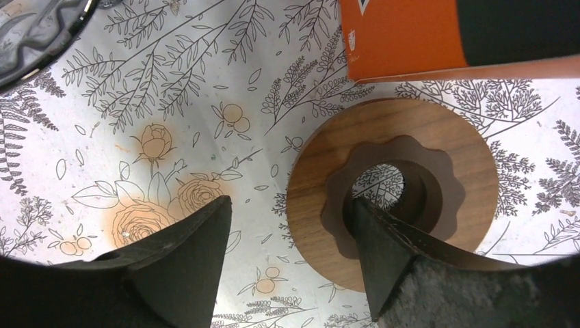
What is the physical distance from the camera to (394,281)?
8.2 centimetres

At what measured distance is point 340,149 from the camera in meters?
0.132

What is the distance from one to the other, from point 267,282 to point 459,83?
0.507ft

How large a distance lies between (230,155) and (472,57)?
12.4cm

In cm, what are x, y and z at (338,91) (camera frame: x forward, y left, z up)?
(15.0, -2.3, 3.9)

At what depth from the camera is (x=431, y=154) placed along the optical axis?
5.14 inches

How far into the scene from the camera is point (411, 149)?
0.428 feet

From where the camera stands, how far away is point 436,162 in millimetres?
132

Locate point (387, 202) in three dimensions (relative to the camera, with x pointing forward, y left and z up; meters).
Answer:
(0.167, -0.053, -0.020)

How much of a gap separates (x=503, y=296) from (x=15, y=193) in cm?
22.2

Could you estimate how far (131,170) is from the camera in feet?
0.527

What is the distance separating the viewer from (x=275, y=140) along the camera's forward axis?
0.157 meters

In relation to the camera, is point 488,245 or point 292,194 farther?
point 488,245

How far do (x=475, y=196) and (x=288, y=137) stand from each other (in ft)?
0.308

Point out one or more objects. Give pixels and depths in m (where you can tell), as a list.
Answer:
- wooden ring [410, 157]
- orange box [410, 34]: 0.076 m

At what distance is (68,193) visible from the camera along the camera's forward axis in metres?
0.164

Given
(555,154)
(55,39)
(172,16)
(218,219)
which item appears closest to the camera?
(55,39)

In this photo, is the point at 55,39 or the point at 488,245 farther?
the point at 488,245
